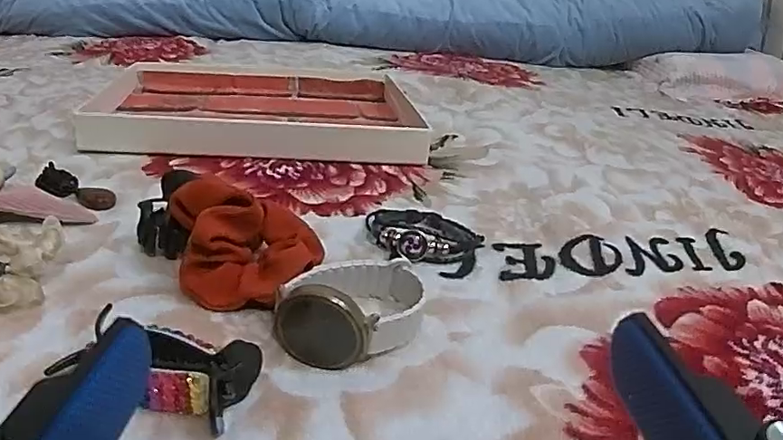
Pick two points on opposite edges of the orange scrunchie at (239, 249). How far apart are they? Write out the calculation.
Real size ≈ 6.3 cm
Edge pixels: (207, 308), (259, 200)
Size in pixels = √((259 − 207)² + (308 − 200)²) = 120 px
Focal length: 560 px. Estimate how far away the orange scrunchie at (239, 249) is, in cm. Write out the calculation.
Distance from the camera = focal length × real size ÷ size in pixels = 560 × 6.3 ÷ 120 = 29.4 cm
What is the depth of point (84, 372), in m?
0.082
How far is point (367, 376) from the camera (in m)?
0.238
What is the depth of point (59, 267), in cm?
29.0
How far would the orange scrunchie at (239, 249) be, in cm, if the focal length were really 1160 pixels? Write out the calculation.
Distance from the camera = focal length × real size ÷ size in pixels = 1160 × 6.3 ÷ 120 = 60.9 cm
